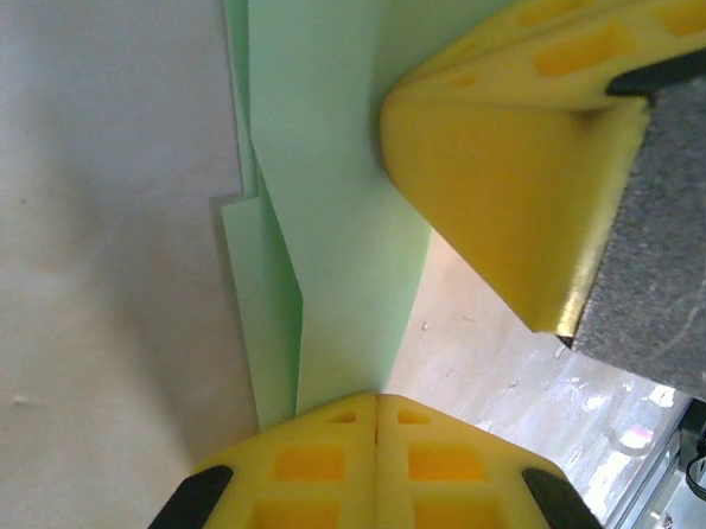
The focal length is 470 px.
Query: To aim straight at the green paper near (338,27), how far up or down in the gripper frame should the gripper travel? Round it.
Result: Up by 0.07 m.
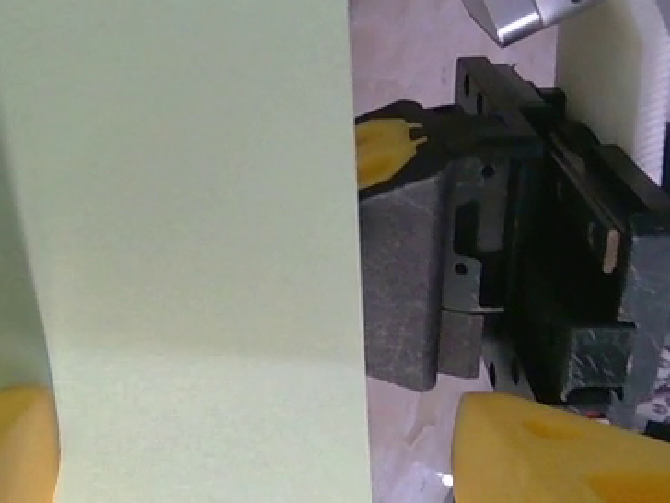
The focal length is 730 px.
Query: To aim straight at the paper near (10,24), how far up or down in the gripper frame should the gripper travel? Round it.
Result: Up by 0.05 m.
